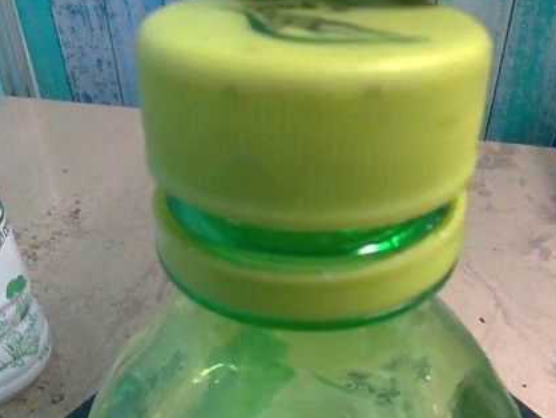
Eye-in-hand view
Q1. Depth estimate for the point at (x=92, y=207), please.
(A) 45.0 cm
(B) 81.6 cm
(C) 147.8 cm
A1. A

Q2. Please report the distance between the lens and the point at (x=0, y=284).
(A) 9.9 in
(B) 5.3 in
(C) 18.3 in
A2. A

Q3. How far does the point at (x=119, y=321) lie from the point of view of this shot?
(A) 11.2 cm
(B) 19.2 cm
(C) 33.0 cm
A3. C

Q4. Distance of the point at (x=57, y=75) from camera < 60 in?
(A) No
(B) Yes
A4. B

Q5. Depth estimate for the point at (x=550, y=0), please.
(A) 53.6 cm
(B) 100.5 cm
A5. A

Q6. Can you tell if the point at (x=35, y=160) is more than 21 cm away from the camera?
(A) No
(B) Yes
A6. B

